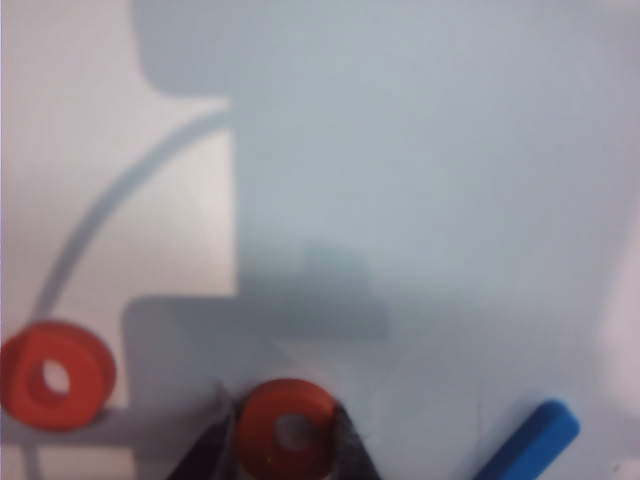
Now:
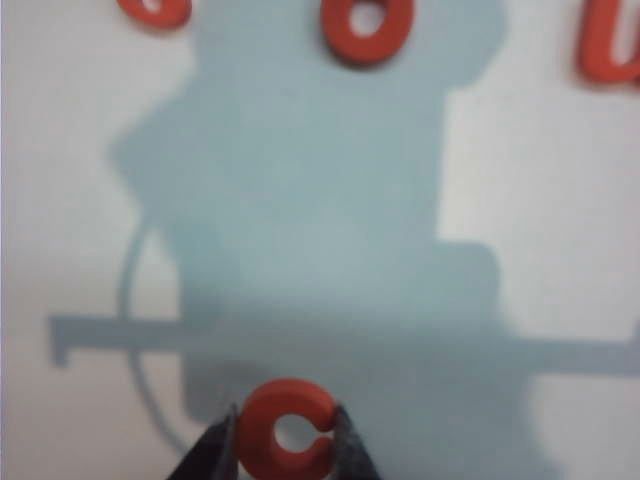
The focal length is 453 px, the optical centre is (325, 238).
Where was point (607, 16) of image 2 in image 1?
out of view
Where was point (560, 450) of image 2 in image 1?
out of view
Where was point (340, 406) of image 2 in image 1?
on the gripper
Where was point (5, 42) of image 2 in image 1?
out of view
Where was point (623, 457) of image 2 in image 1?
out of view
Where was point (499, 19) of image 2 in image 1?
out of view
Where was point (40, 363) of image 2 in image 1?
out of view
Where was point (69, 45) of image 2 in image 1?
out of view
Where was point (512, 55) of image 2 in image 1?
out of view
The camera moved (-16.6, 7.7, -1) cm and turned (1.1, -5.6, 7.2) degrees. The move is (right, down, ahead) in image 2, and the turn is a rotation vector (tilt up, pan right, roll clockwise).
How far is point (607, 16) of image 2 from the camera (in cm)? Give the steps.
In image 1: out of view, so can't triangulate
Depth ≈ 11.4 cm
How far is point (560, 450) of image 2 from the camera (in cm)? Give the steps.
In image 1: out of view, so can't triangulate
Depth ≈ 14.3 cm
